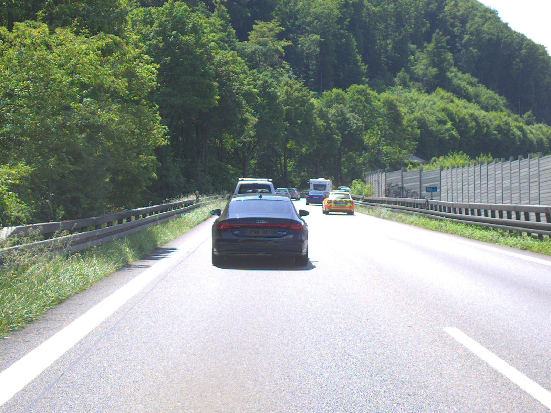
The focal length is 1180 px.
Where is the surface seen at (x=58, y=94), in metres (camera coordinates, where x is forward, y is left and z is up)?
(23.10, 4.26, 2.18)

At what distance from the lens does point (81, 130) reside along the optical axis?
2447 centimetres

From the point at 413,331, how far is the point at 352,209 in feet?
196

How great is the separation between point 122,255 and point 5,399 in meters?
13.3

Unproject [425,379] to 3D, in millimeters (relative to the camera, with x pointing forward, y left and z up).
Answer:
(9559, -1214, -1390)

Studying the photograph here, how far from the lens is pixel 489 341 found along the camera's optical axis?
39.6 feet

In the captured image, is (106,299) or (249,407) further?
(106,299)

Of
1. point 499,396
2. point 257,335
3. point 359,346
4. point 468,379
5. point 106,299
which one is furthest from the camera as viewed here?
point 106,299

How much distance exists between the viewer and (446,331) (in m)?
12.8

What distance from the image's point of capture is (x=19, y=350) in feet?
36.3

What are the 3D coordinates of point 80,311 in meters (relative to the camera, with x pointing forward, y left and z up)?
(14.36, 2.37, -1.27)

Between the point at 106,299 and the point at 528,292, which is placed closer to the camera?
the point at 106,299

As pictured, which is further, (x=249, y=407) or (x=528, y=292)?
(x=528, y=292)

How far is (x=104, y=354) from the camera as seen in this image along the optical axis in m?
10.8

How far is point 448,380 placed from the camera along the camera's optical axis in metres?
9.32

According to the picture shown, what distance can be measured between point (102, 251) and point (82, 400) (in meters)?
13.4

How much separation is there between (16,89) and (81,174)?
3237 mm

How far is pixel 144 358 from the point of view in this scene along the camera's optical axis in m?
10.5

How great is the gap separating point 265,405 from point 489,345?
13.2ft

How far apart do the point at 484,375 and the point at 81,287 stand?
8.10 m

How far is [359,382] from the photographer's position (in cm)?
932

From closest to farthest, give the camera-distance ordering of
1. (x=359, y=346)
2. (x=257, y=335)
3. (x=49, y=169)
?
(x=359, y=346), (x=257, y=335), (x=49, y=169)

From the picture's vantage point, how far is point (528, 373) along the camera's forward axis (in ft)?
32.2
